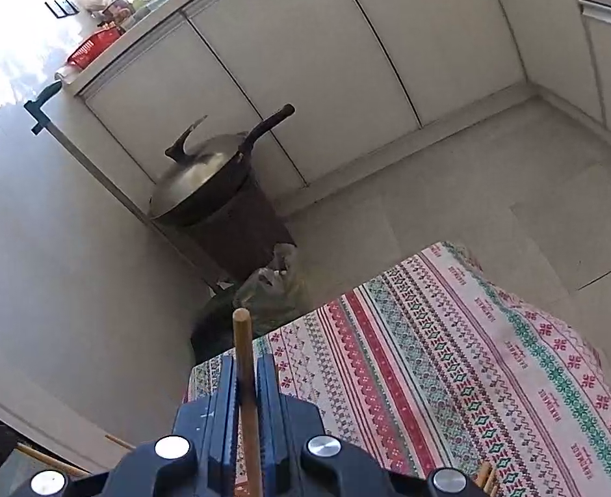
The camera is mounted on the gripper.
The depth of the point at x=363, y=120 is 1128 millimetres.
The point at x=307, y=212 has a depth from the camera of 1313 millimetres.
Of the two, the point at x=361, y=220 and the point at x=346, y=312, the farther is the point at x=361, y=220.
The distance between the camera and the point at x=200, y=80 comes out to 1009 millimetres.
